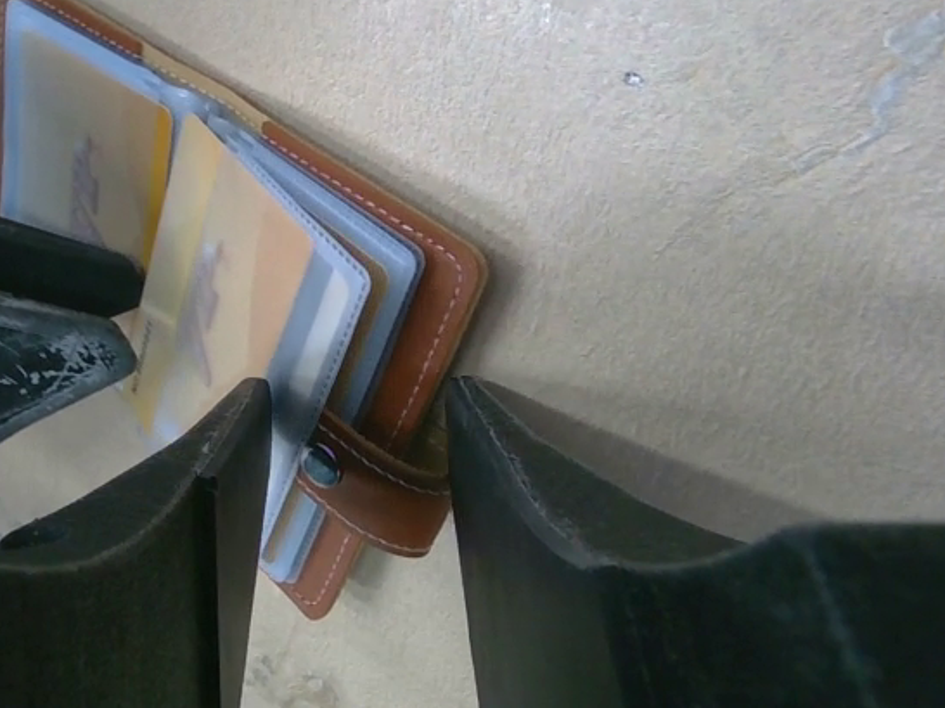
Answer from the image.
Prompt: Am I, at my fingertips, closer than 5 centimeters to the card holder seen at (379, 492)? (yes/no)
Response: yes

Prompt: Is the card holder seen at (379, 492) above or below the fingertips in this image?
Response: below

